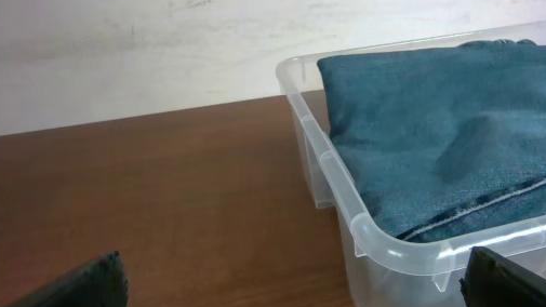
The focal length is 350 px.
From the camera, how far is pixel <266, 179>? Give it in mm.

422

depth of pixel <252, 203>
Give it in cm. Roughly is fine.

39

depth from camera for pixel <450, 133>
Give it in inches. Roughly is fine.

11

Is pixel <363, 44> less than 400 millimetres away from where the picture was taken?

no

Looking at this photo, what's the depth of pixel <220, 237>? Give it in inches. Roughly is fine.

14

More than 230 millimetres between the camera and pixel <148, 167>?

yes

